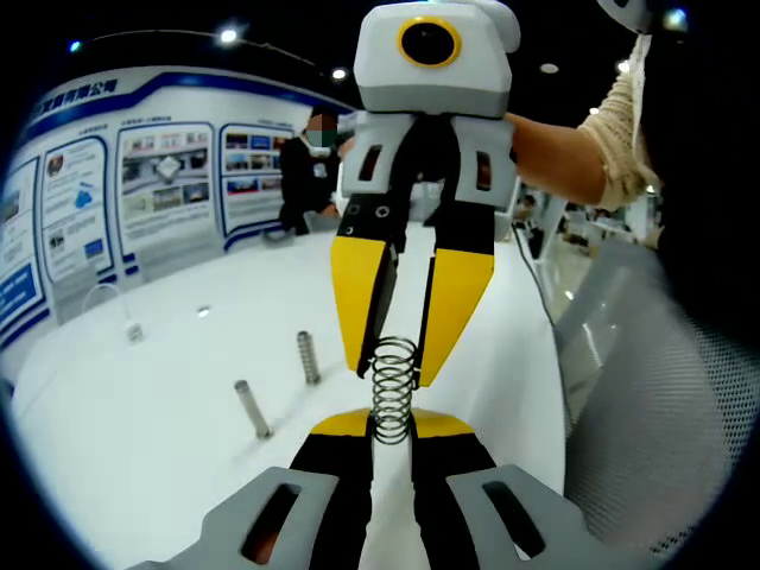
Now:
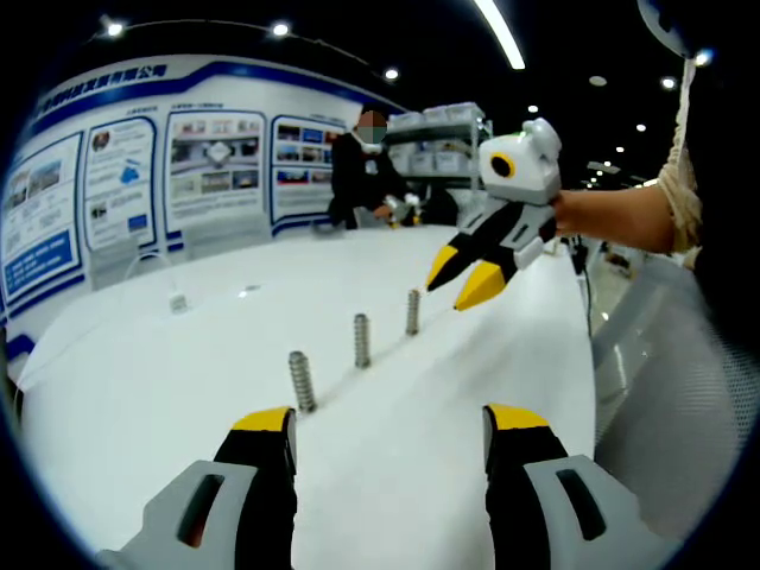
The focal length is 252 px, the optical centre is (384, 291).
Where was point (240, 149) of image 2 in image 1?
[189, 162]
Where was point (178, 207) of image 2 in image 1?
[132, 228]
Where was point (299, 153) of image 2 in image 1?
[248, 161]
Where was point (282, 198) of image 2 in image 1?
[233, 209]
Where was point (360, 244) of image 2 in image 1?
[309, 250]
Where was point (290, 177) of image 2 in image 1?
[240, 187]
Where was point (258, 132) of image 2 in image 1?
[206, 143]
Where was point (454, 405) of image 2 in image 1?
hidden
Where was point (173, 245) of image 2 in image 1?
[130, 268]
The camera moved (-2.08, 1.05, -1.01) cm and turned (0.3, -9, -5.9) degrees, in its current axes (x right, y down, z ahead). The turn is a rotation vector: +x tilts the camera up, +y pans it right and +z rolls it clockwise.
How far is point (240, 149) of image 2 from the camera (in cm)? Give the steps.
Same point in image 1: (189, 162)
Lens distortion: too large to triangulate
Depth ≈ 165.8 cm
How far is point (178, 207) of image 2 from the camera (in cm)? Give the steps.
Same point in image 1: (132, 228)
Lens distortion: too large to triangulate
Depth ≈ 141.7 cm
